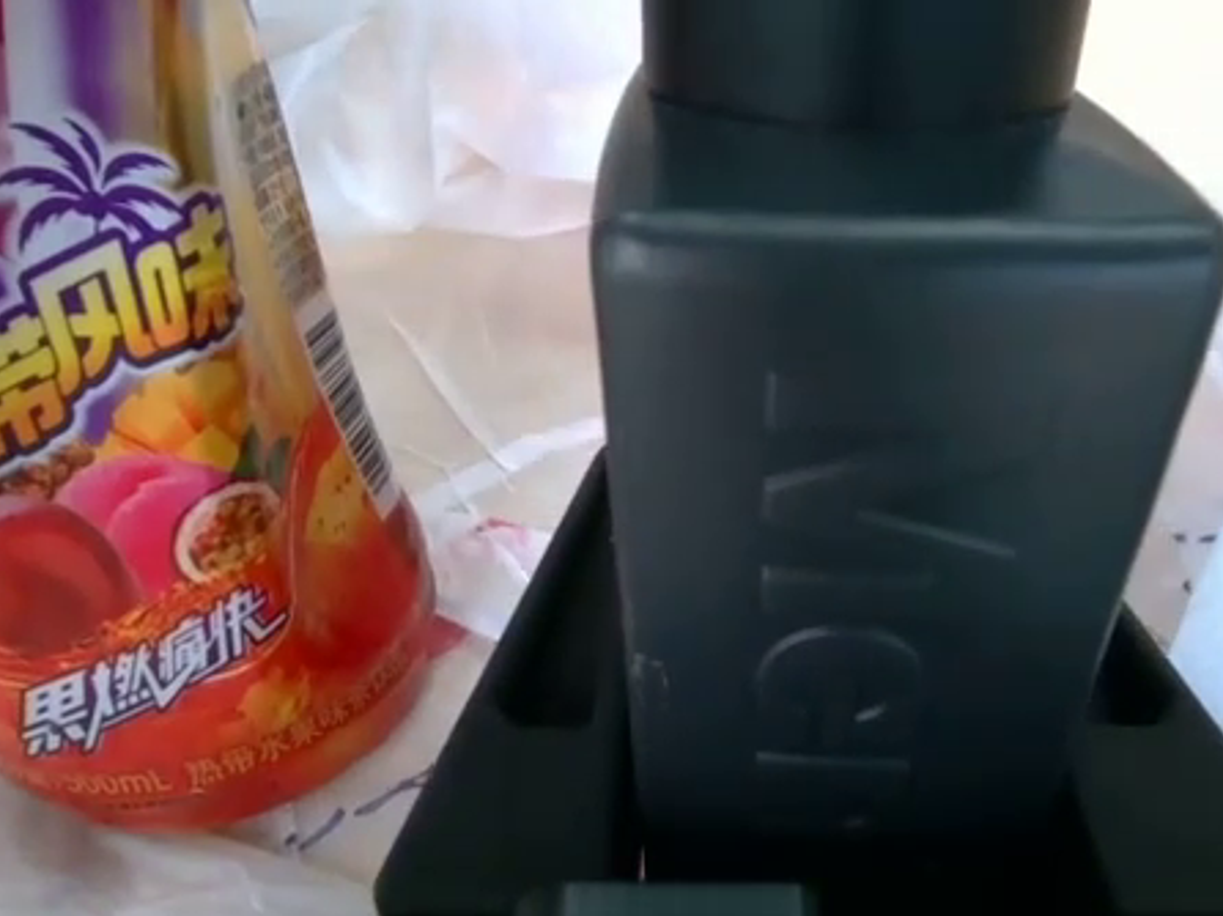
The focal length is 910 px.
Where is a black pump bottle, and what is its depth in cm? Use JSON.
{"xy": [914, 259], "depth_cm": 5.0}
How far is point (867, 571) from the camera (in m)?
0.061
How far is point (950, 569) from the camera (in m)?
0.061
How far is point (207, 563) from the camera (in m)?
0.114
